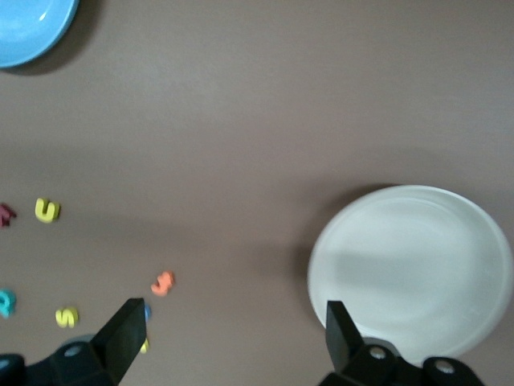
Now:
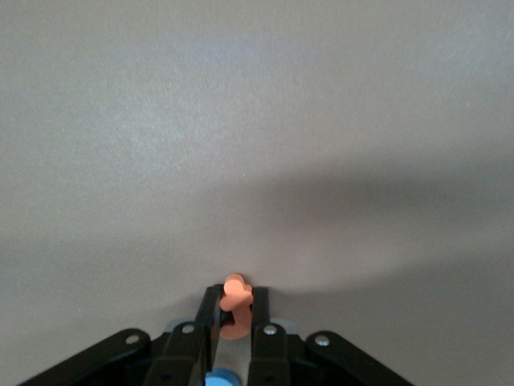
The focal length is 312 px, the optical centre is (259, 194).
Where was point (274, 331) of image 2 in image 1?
on the gripper
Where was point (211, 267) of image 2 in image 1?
[153, 262]
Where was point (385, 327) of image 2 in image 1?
[216, 307]
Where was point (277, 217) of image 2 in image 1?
[185, 251]
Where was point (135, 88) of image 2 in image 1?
[141, 179]
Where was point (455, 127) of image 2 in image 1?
[264, 241]
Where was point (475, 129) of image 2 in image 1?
[270, 244]
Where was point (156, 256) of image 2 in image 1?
[130, 250]
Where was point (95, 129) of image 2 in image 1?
[119, 189]
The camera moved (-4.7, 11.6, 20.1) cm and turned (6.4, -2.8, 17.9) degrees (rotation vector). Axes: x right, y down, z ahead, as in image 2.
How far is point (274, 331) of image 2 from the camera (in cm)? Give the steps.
Match in image 1: it moves with the camera, so can't triangulate
Depth by eye ≈ 11.6 cm
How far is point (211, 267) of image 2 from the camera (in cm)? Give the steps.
Match in image 1: (153, 262)
Lens distortion: small
Corrected for the turn = (153, 262) rotated by (-6.4, 2.8, -17.9) degrees = (198, 326)
Shift in y = 326 − 267 = 59 px
Pixels from centre = 326 − 194 = 132 px
Depth = (focal length × move down − pixels from centre × move ahead) ÷ shift = (312 × 11.6 − 132 × 20.1) ÷ 59 = (3619.2 − 2653.2) ÷ 59 = 966 ÷ 59 = 16.4 cm
